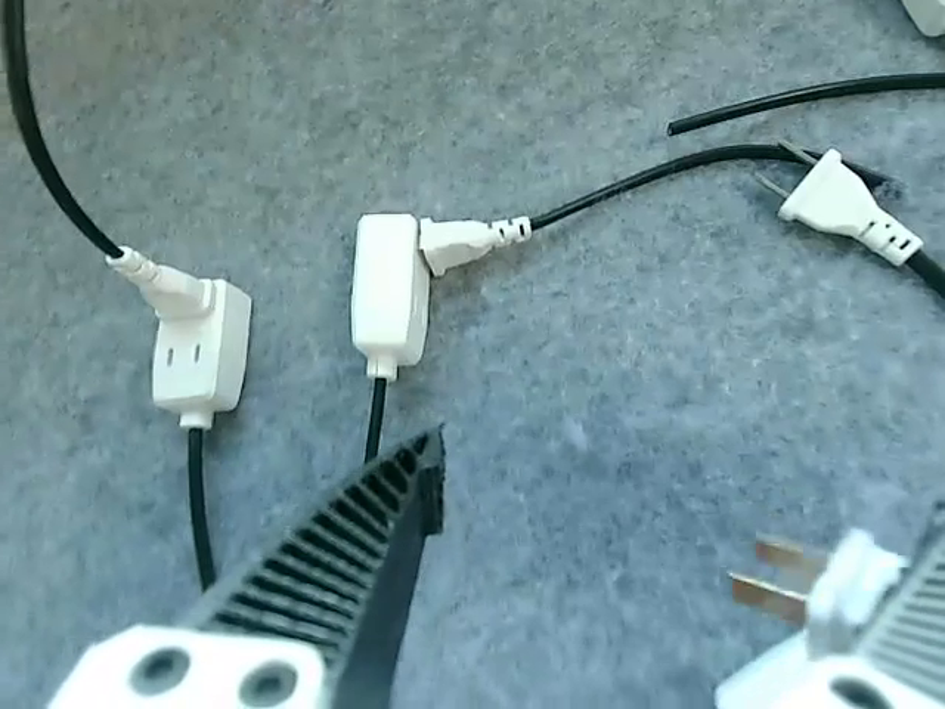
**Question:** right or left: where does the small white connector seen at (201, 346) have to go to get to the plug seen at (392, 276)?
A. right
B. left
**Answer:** A

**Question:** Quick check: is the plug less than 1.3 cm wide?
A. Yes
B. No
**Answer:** B

